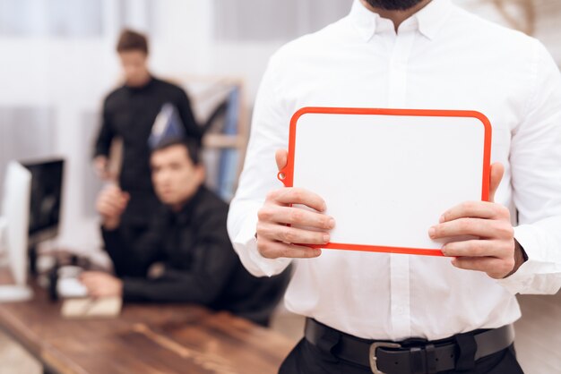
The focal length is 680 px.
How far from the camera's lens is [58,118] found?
4.22 meters

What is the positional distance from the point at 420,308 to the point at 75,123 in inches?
141

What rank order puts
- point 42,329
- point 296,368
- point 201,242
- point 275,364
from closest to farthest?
1. point 296,368
2. point 275,364
3. point 42,329
4. point 201,242

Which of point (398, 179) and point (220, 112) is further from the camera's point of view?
point (220, 112)

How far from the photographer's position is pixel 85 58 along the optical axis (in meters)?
4.21

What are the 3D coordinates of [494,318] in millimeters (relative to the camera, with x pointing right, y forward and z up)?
(331, 1057, -203)

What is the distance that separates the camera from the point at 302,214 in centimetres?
90

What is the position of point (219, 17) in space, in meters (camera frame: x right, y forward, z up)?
(-0.39, 4.36, 1.08)

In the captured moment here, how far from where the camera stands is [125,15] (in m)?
4.25

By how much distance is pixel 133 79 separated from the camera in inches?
145

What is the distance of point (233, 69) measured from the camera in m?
4.42

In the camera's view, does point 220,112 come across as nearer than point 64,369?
No

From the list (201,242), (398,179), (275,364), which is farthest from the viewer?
(201,242)

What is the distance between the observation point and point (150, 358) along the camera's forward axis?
1676 mm

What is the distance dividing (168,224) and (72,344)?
3.10 ft

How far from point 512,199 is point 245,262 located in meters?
0.43

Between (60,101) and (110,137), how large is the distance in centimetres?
56

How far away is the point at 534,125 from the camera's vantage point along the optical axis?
39.5 inches

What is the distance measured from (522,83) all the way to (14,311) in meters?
1.68

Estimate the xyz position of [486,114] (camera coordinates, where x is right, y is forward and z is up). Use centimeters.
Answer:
(30, 101, 11)

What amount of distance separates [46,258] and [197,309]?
1047 mm

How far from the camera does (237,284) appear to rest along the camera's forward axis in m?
2.38

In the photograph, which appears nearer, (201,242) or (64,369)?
(64,369)
